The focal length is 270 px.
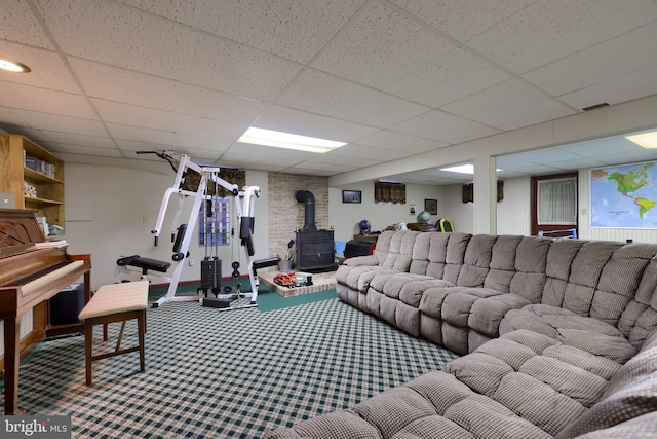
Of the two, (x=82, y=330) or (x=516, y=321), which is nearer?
(x=516, y=321)

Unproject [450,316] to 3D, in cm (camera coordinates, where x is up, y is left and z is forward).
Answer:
(-82, -103, 228)

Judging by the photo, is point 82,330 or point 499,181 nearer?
point 82,330

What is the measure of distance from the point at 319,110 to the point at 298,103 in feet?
0.79

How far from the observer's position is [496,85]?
2.03 meters

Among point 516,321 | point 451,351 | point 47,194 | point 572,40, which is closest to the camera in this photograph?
point 572,40

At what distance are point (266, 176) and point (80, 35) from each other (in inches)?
166

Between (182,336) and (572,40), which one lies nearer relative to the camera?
(572,40)

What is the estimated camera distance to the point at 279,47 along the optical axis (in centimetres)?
153

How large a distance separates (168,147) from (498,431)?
428 centimetres

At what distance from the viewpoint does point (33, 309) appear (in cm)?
256

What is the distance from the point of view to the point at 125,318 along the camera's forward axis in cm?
207

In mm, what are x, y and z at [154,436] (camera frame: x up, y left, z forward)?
(-1205, 968, 1495)

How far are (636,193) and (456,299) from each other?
17.6 ft

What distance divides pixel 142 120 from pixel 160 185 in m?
2.32

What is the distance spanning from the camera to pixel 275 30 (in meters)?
1.39

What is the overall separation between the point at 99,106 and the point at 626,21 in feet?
11.8

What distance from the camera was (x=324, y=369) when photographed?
6.98 feet

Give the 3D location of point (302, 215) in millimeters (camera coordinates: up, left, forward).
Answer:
(93, 592, 6078)

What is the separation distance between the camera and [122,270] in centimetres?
379

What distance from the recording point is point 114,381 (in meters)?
1.99

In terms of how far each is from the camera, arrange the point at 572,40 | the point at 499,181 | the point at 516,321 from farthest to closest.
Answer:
the point at 499,181
the point at 516,321
the point at 572,40

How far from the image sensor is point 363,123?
9.24 ft
